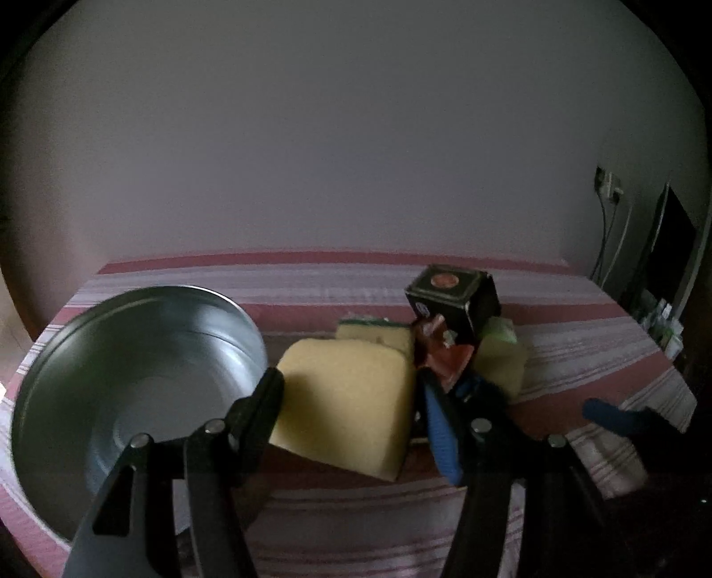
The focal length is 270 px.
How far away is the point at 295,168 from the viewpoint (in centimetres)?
41.1

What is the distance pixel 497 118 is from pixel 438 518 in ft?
1.982

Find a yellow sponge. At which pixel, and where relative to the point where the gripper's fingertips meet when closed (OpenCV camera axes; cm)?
[343,400], offset (-0.2, 0.2, -2.8)

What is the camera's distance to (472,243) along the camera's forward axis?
1.784 feet

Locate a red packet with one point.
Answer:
(445,356)

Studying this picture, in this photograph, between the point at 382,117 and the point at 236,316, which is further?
the point at 382,117

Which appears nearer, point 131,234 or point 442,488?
point 442,488

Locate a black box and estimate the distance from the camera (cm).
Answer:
[454,296], 24.9 cm

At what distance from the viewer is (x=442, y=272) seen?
0.284 metres

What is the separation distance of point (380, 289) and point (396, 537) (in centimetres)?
30.5

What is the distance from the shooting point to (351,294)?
36.3 cm

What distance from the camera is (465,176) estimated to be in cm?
45.2

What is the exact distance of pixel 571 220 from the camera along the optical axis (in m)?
0.540

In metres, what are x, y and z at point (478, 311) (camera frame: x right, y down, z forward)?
(0.125, 0.005, 0.247)

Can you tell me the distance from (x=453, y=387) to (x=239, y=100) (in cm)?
48.6

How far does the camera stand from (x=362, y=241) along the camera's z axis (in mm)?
508

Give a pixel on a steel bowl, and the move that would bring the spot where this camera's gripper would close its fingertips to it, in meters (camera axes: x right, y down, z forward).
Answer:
(134, 383), offset (-0.217, 0.043, 0.075)

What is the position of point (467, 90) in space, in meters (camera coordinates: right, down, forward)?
(0.212, -0.387, 0.346)

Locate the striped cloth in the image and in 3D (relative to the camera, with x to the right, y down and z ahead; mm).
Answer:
(579, 311), at (405, 11, 358)

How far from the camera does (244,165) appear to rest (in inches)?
15.40

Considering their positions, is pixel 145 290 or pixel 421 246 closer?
pixel 145 290

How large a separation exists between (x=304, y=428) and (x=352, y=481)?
0.098m
